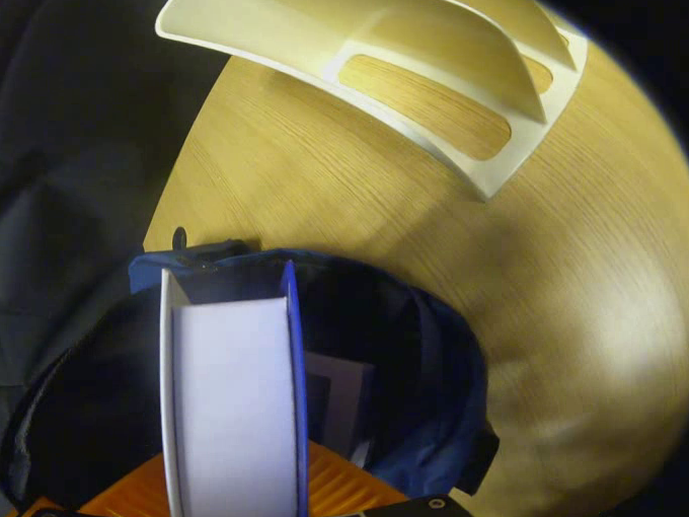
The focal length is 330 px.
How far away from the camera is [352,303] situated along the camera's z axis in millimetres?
237

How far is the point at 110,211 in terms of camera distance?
46.5 cm

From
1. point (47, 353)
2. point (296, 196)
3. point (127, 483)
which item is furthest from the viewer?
point (47, 353)

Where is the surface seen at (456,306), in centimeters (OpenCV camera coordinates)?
(8.5, 3.6, 22.9)

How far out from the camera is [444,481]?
16.9 cm

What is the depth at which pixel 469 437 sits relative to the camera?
17.8 centimetres

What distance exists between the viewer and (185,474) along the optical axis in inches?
2.36

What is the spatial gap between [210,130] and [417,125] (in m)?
0.346

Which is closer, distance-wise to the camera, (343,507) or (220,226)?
(343,507)

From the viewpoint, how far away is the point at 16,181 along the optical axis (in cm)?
26.9

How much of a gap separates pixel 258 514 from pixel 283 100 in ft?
1.363

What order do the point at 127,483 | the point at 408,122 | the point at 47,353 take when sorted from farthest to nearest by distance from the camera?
the point at 47,353
the point at 408,122
the point at 127,483

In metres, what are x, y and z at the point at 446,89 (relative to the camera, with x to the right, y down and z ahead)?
(0.099, -0.155, 0.227)

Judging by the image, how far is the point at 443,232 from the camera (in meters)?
0.242

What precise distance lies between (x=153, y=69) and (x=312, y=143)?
0.285 metres

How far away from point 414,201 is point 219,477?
0.794 feet

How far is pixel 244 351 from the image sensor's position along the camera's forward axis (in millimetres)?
80

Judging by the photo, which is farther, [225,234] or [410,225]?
[225,234]

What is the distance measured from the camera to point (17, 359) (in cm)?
39.7

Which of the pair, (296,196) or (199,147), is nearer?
(296,196)

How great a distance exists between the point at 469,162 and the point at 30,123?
19.47 inches

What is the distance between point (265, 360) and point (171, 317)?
30 millimetres

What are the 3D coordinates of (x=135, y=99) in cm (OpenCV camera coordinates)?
(-27.8, -28.9, 36.2)
